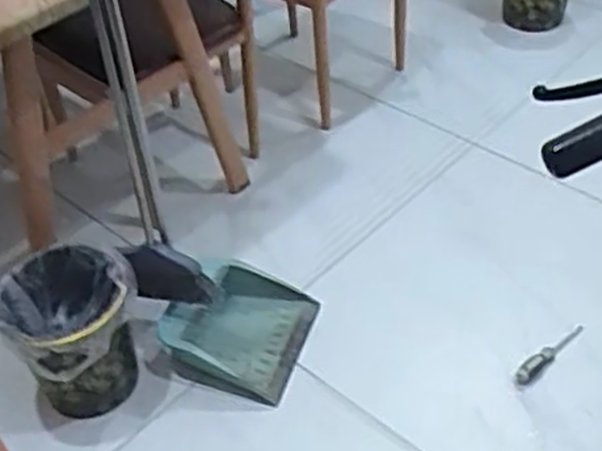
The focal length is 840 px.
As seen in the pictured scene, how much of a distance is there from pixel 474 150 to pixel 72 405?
112.8 cm

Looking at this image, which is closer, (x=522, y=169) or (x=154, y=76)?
(x=154, y=76)

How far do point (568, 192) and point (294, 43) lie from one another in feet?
2.727

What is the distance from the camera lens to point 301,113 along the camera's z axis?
216.8 centimetres

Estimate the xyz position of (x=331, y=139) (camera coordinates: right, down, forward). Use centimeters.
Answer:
(7.5, -21.4, 207.9)

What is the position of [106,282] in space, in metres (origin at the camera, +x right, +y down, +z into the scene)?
(-0.351, 0.103, 1.518)

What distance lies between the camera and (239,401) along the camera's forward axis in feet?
5.290

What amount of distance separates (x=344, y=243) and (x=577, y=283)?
0.534 m

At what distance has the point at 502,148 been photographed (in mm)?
2052

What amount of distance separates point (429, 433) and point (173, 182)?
31.64 inches

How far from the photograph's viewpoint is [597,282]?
1.837m

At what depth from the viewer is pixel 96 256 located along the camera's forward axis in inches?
59.84

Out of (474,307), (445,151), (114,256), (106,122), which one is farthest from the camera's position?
(106,122)

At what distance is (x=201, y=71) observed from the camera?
1.617 meters

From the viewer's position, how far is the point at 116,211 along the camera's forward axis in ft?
6.269

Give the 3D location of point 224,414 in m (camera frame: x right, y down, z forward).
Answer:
(-0.145, 0.360, 1.605)

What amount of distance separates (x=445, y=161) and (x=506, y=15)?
23.34 inches

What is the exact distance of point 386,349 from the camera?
1.850 meters

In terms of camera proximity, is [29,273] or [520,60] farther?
[520,60]

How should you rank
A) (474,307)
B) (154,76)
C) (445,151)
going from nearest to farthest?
(154,76) → (474,307) → (445,151)

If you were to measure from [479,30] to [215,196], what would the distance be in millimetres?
920

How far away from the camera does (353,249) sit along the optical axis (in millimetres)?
1981
